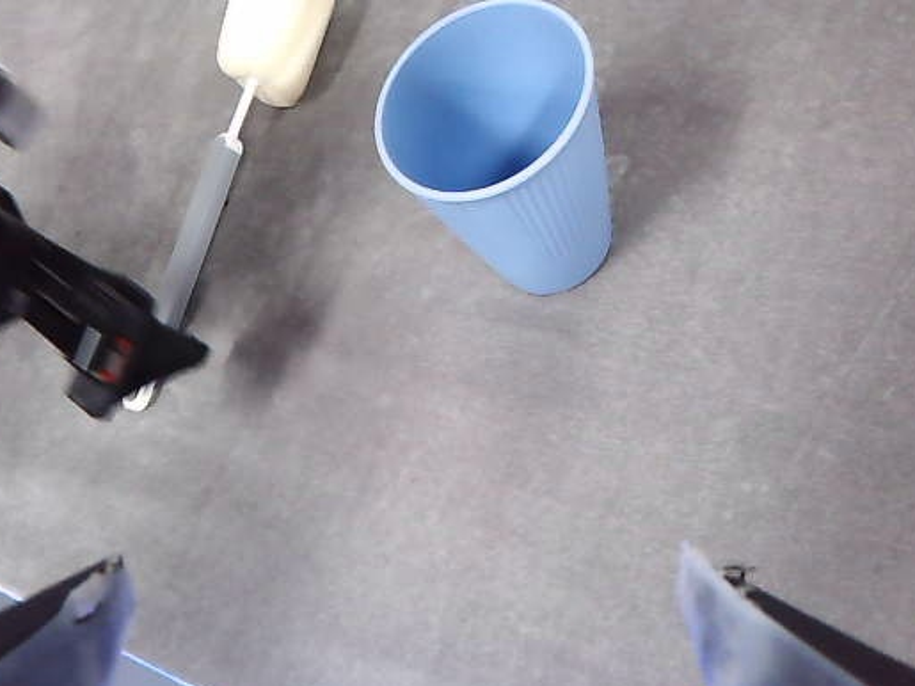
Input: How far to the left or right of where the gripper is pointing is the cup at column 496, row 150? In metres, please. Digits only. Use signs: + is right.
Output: 0.04
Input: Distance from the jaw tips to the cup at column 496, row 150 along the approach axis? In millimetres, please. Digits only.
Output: 265
